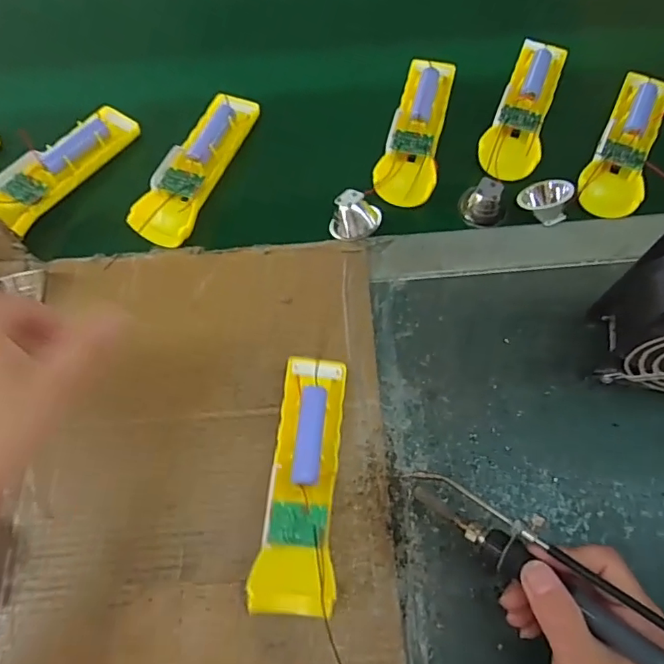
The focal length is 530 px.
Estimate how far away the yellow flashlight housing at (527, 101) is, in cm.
47.5
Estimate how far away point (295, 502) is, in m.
0.33
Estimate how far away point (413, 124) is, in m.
0.46
